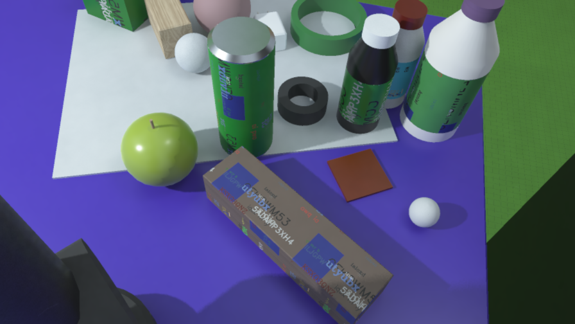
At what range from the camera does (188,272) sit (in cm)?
37.8

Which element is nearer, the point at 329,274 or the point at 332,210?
the point at 329,274

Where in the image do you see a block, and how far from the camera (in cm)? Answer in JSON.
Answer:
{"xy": [168, 23], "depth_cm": 48.8}

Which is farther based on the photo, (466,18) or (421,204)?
(421,204)

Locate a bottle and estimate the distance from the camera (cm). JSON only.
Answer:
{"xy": [368, 75], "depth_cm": 40.0}

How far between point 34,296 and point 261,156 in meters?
0.275

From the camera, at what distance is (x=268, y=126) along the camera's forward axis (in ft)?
1.362

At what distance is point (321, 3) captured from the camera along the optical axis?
0.569m

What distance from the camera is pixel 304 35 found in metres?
0.521

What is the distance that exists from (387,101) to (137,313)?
0.318 metres

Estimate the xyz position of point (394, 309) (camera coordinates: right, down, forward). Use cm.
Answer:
(8.8, 12.1, 36.8)

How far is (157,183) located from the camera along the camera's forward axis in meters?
0.392

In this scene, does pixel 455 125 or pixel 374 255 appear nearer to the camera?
pixel 374 255

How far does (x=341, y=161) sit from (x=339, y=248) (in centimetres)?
11.6

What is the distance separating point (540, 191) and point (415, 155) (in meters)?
0.514

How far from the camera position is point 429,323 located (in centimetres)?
36.3

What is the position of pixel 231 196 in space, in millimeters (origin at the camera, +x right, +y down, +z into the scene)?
(-47, 29, 376)

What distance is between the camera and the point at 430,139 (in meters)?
0.466

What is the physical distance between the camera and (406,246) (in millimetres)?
400

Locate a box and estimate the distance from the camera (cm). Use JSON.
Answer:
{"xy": [296, 236], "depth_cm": 35.7}
